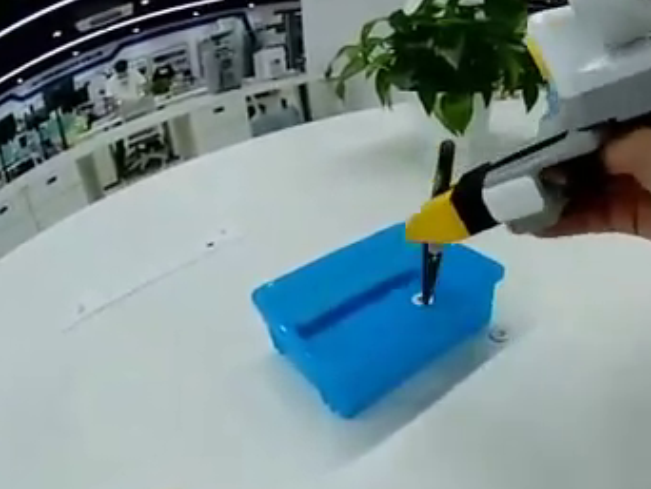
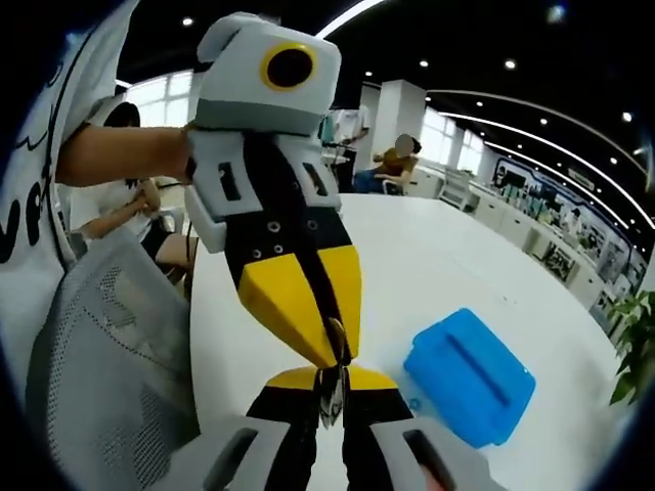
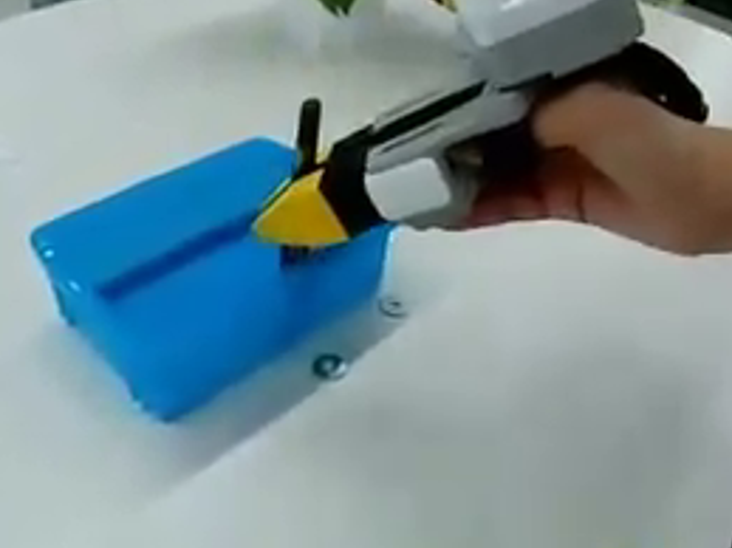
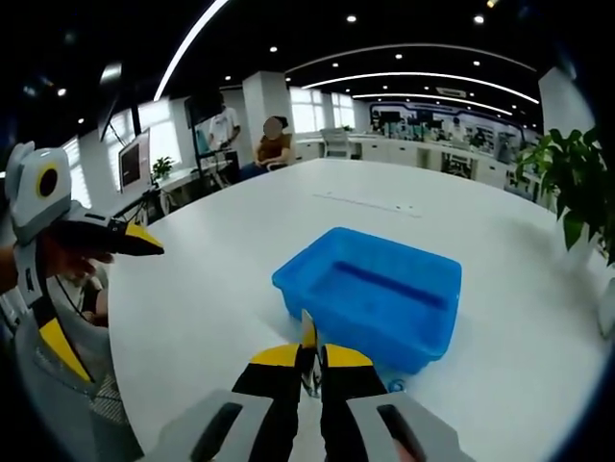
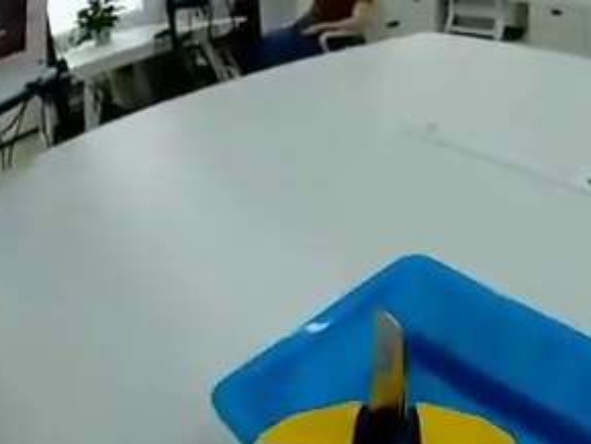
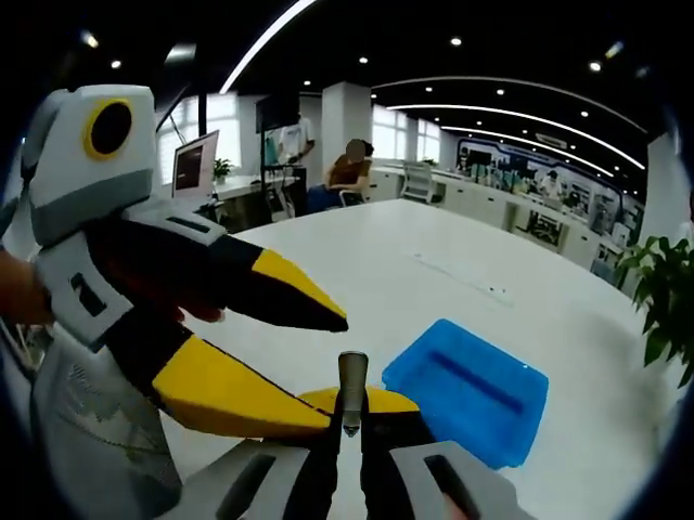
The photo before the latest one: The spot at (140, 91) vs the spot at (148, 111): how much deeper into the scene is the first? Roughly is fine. Around 165 centimeters, I think.
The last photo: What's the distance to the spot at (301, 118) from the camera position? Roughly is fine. Around 203 centimeters.
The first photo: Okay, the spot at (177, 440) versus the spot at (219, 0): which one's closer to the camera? Should be the spot at (177, 440).
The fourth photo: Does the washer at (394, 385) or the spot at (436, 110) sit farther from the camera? the spot at (436, 110)
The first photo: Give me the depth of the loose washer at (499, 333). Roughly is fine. Approximately 30 centimeters.
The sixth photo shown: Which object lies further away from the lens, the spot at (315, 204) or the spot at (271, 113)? The spot at (315, 204) sits farther back.
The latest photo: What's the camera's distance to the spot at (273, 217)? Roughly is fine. The camera is 223 centimeters from the spot at (273, 217).
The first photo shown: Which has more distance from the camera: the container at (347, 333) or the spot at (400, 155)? The spot at (400, 155) is more distant.
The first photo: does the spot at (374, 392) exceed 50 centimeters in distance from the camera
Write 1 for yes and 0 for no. 0
